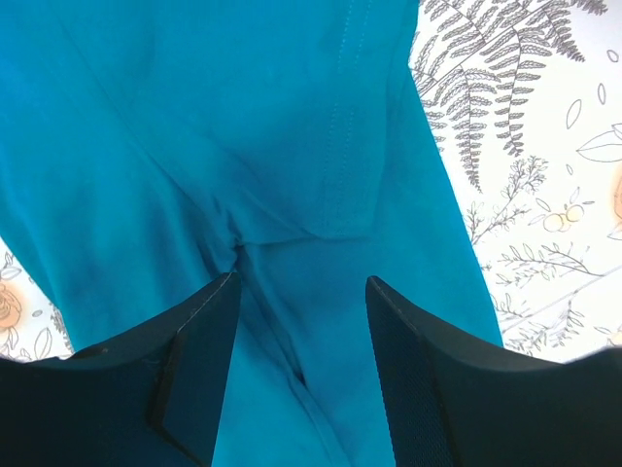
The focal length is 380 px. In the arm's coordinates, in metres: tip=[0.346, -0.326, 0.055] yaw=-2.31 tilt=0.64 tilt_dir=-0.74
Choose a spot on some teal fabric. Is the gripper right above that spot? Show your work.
Teal fabric: at (189, 141)
Spot straight below the gripper: (300, 257)
Error right in the picture ≈ -0.049 m
Error up in the picture ≈ 0.054 m
Picture right, in the arm's axes = (cos(yaw), sin(yaw)) = (cos(-2.31), sin(-2.31)) = (-0.674, -0.739)
Picture up, in the arm's axes = (-sin(yaw), cos(yaw)) = (0.739, -0.674)
Move = error right · picture right + error up · picture up = -0.049 · (-0.674, -0.739) + 0.054 · (0.739, -0.674) = (0.073, 0.000) m
Target = tip + move = (0.346, -0.326) + (0.073, 0.000) = (0.419, -0.326) m
Distance to move = √(0.073² + 0.000²) = 0.073 m
Lined up (within 0.02 m)? 0.073 ≥ 0.02, so no
